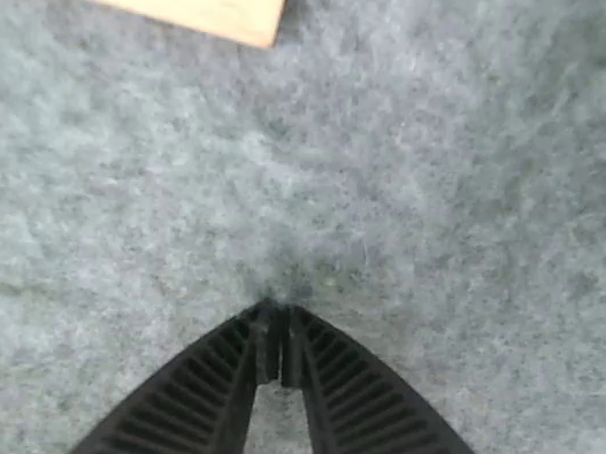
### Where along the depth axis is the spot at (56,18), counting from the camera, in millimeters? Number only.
100

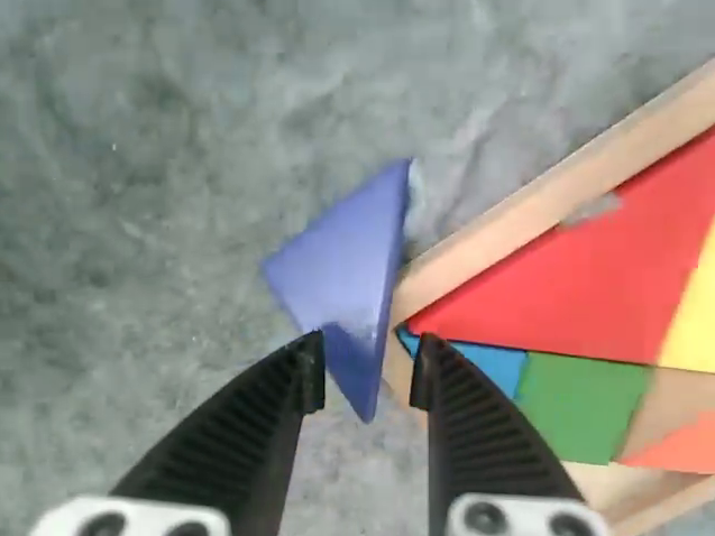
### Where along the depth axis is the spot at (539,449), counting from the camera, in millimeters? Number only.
89

